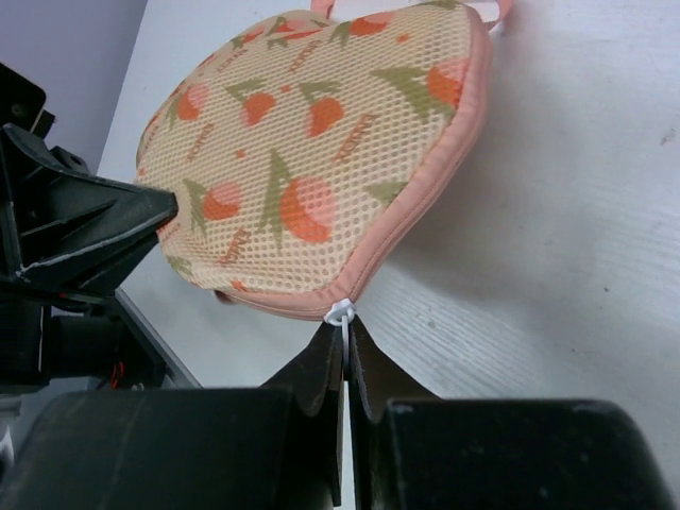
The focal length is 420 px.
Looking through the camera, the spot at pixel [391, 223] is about 14.0 cm away.
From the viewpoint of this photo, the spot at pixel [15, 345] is 35.4 cm away.
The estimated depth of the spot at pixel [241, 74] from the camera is 21.6 cm.
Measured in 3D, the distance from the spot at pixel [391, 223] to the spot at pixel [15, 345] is 37.9 cm.
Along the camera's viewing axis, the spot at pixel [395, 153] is 14.7 cm out.
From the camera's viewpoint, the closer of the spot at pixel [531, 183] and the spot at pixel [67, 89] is the spot at pixel [531, 183].
